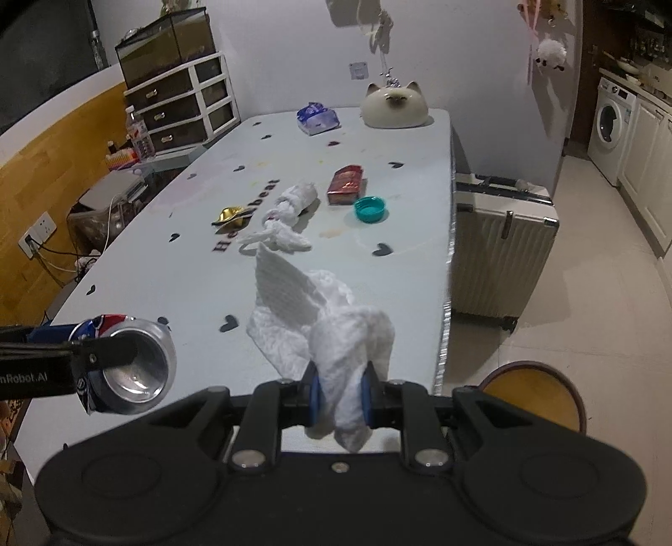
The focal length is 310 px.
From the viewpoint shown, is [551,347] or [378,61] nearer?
[378,61]

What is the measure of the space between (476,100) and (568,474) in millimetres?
998

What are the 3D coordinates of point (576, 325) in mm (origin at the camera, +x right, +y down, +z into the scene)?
(1016, 146, 1075)

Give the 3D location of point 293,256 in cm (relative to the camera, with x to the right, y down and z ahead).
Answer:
(-7.0, -5.1, 44.4)

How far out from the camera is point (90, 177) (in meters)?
0.887

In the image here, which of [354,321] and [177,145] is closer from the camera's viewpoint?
[354,321]

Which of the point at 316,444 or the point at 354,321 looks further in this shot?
the point at 316,444

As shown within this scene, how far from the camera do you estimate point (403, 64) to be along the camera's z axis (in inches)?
28.89

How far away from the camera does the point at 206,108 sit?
814 millimetres

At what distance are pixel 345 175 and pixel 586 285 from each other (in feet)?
4.515

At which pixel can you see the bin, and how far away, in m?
[542, 386], 0.527 m

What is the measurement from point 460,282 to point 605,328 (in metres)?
0.794

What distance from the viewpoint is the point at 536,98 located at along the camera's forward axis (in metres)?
0.662

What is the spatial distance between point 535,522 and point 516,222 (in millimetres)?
911

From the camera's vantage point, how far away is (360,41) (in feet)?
2.321

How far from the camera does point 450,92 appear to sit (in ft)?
2.482

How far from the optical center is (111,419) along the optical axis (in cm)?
29.5

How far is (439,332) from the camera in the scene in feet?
1.077
